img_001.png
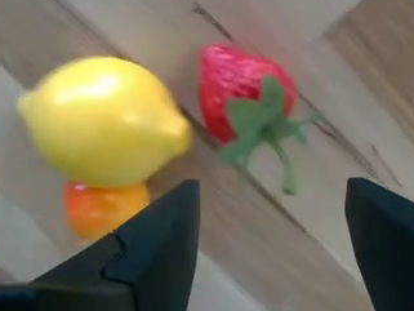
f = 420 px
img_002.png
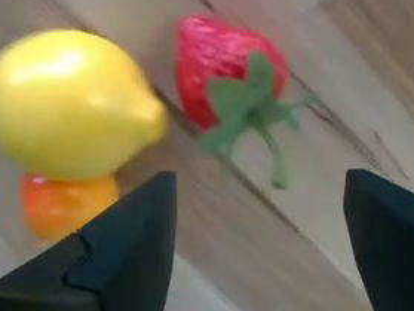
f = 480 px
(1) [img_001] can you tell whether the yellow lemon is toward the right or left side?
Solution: Left
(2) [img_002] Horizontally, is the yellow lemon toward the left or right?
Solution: Left
